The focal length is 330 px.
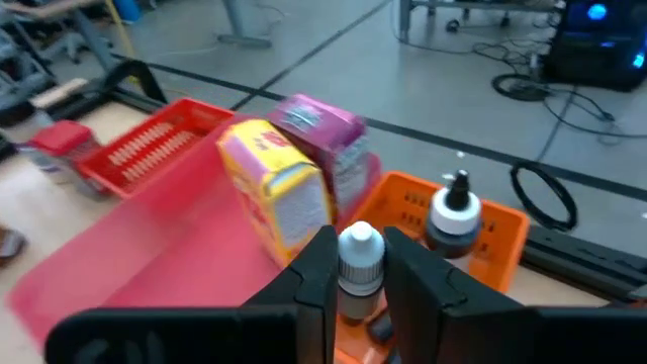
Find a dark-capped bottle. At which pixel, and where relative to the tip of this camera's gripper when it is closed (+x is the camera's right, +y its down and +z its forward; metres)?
(452,218), offset (0.064, 0.001, 0.082)

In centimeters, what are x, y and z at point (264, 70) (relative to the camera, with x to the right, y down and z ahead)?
(-47.5, -89.2, 254.3)

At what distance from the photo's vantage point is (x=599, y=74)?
180.0cm

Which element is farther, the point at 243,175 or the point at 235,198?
the point at 235,198

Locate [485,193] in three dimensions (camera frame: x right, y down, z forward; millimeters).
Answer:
(687, 38, 1396)

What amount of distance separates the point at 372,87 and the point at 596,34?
1231mm

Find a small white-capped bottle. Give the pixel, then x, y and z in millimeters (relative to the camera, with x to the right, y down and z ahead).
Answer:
(360, 251), at (10, 18, 90)

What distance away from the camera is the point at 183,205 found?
0.35 m

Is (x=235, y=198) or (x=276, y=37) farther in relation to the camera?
(x=276, y=37)

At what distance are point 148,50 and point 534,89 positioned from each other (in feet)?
11.05

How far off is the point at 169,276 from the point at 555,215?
1.40 meters

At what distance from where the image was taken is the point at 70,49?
3141 millimetres

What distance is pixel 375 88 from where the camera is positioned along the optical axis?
2.12 metres

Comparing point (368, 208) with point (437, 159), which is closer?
point (368, 208)

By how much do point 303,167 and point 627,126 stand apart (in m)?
2.03

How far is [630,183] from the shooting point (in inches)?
52.54

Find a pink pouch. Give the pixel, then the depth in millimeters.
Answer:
[329,137], 218 millimeters

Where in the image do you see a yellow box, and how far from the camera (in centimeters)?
[278,197], 19.2 centimeters

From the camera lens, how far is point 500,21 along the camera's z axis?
101.35 inches

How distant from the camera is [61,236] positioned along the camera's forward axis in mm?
364

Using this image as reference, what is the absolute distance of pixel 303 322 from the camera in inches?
1.53
